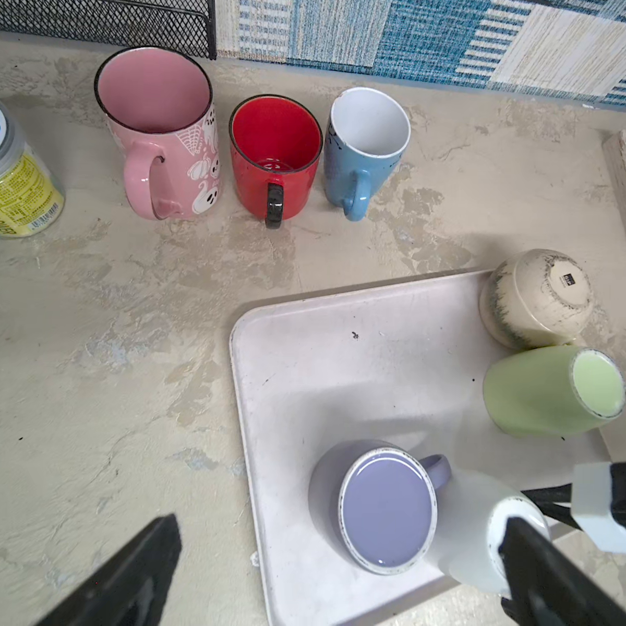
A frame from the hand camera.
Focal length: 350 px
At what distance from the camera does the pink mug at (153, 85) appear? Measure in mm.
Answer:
roughly 314 millimeters
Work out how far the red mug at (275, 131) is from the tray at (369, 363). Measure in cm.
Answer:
roughly 25.4 centimeters
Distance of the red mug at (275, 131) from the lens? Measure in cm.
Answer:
roughly 38.0 centimeters
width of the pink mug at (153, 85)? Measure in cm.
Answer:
roughly 7.8 centimeters
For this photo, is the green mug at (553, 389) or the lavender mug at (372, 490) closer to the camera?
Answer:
the lavender mug
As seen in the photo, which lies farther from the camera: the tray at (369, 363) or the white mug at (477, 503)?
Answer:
the tray
